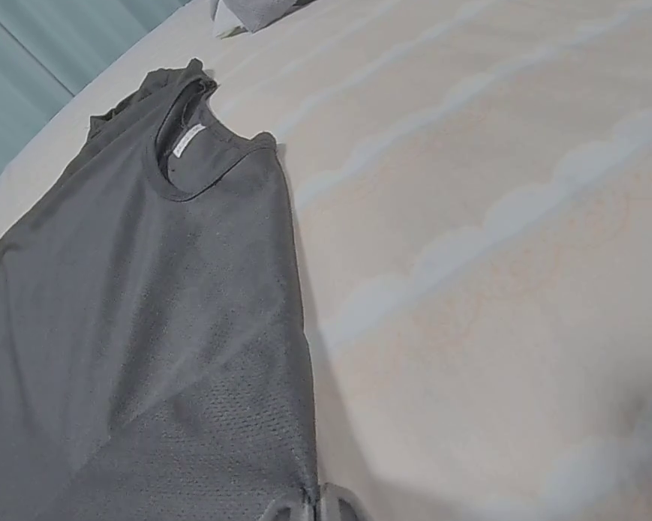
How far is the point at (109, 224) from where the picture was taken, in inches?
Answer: 9.6 in.
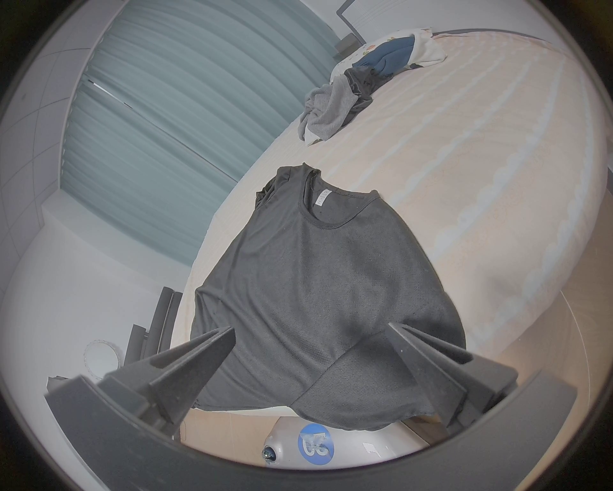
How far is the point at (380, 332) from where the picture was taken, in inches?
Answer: 4.6 in.
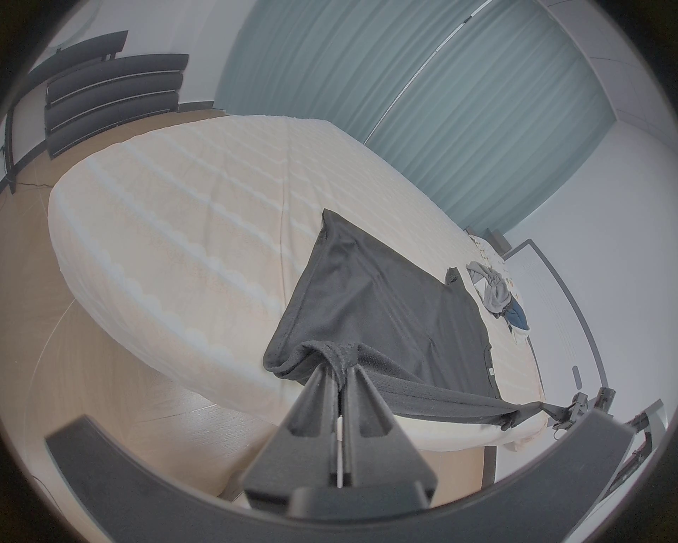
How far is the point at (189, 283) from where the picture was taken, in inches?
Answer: 6.1 in.
